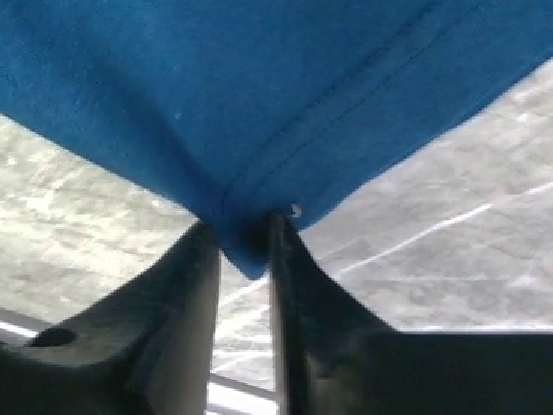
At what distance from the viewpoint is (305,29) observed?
10.8 cm

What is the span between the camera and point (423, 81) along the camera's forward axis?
11.9 centimetres

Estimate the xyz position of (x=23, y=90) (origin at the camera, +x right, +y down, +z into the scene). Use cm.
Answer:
(-4.8, -2.2, 11.0)

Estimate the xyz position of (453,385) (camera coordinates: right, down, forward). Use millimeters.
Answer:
(10, 10, 33)

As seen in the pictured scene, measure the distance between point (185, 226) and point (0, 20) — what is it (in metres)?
0.069

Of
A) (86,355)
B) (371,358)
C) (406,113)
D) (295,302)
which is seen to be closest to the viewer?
(371,358)

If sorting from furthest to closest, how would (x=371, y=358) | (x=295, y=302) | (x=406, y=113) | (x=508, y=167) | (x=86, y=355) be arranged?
(x=508, y=167) > (x=406, y=113) > (x=295, y=302) > (x=86, y=355) > (x=371, y=358)

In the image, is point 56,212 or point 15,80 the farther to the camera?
point 56,212

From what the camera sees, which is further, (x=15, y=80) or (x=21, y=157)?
(x=21, y=157)

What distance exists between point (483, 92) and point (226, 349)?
121mm

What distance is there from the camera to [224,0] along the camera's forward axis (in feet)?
0.336

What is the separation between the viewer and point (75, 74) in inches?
4.26

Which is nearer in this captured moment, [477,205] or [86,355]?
[86,355]

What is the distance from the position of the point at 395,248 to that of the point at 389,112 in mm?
54

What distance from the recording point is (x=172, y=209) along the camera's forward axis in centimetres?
14.6

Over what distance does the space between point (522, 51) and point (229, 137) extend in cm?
6.2

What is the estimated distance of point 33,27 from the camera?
10.1 centimetres

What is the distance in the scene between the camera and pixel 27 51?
0.103 m

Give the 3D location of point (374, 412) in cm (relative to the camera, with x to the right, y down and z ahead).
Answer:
(0.5, 1.1, 3.2)

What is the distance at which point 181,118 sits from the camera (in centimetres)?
12.0

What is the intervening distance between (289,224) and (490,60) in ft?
0.181

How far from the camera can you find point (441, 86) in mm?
120

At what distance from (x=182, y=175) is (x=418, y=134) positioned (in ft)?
0.172
